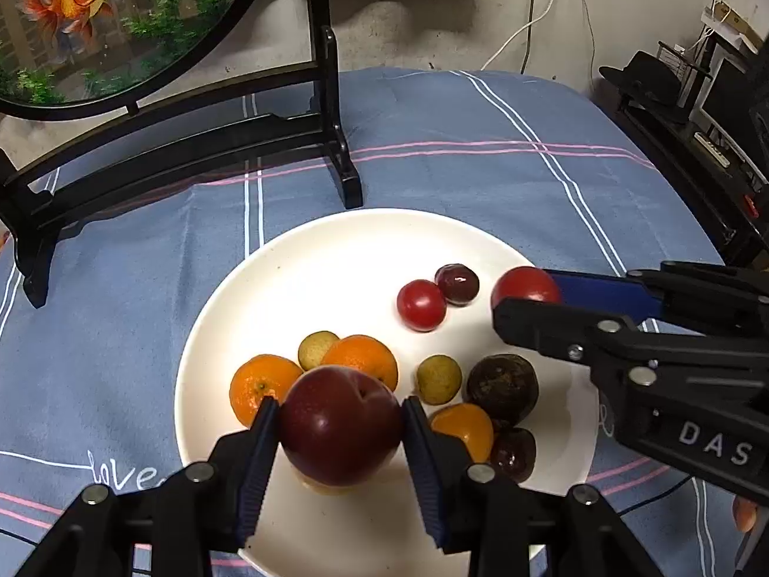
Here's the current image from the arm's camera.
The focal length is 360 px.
Say which is nearer to the lens: the black stand @ column 345, row 173 or the dark round fruit @ column 502, row 388. the dark round fruit
How far is the blue striped cloth @ column 456, row 133 from me, looking through this camera? around 34.0 cm
Estimate the dark red plum @ column 339, row 433's real width, not how big it looks in the image. around 3.9 cm
nearer the camera? the white plate @ column 339, row 267 or the small tomato @ column 421, row 304 the small tomato
What is the distance between the camera and the dark red plum @ column 339, row 433? around 10.3 cm
